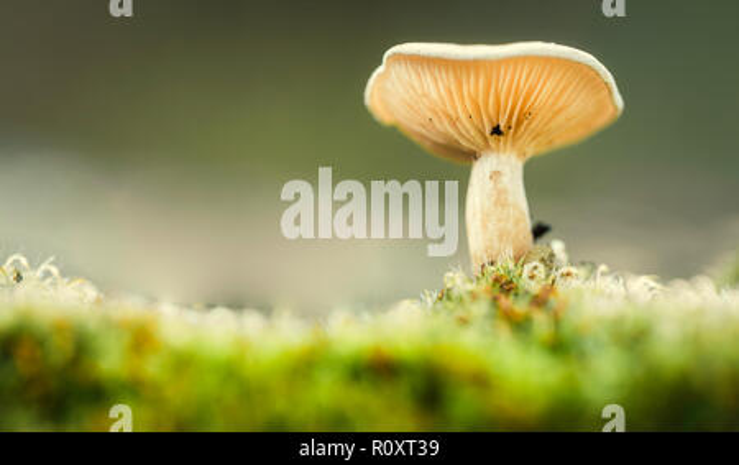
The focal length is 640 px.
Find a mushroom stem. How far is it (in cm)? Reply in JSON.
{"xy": [496, 209], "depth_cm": 10.6}
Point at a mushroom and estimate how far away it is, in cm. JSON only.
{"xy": [493, 119], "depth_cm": 10.4}
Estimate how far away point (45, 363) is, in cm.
6.2
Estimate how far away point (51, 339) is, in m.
0.063
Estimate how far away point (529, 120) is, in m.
0.105
